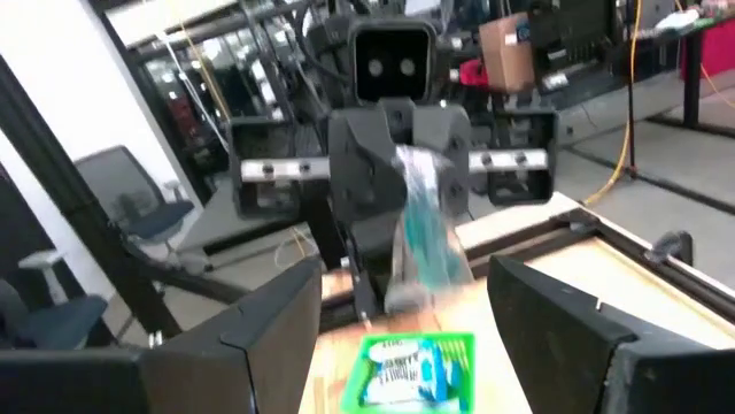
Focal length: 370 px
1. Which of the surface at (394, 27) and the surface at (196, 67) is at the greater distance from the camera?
surface at (196, 67)
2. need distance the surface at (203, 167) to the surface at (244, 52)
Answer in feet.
3.8
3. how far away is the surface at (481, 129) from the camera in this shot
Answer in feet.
0.7
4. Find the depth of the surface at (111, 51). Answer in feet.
10.0
